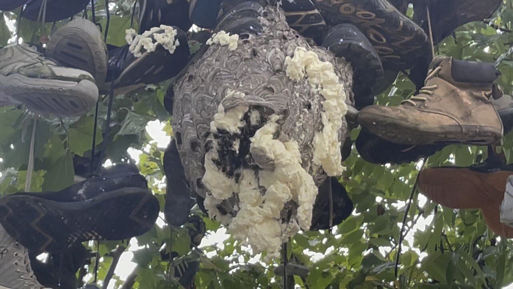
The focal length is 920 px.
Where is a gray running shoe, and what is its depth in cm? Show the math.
Pixel: (80, 49)
Edges: (58, 29), (110, 87)
Size in the image = √((110 − 58)² + (87 − 29)²) = 78 px
Actual size ≈ 16.7 cm
Depth = focal length × actual size / size in the image = 920 × 16.7 / 78 = 197.0 cm
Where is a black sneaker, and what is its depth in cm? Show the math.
Pixel: (176, 188)
Edges: (172, 139), (179, 226)
Size in the image = √((179 − 172)² + (226 − 139)²) = 87 px
Actual size ≈ 19.6 cm
Depth = focal length × actual size / size in the image = 920 × 19.6 / 87 = 207.3 cm
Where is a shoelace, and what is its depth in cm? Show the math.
Pixel: (424, 89)
Edges: (411, 104), (441, 67)
Size in the image = √((441 − 411)² + (104 − 67)²) = 48 px
Actual size ≈ 9.8 cm
Depth = focal length × actual size / size in the image = 920 × 9.8 / 48 = 187.8 cm
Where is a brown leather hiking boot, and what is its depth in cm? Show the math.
Pixel: (442, 107)
Edges: (365, 128), (491, 94)
Size in the image = √((491 − 365)² + (128 − 94)²) = 131 px
Actual size ≈ 26.2 cm
Depth = focal length × actual size / size in the image = 920 × 26.2 / 131 = 184.0 cm
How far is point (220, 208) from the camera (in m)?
1.72
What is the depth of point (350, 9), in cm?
189.7
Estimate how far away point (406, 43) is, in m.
1.98
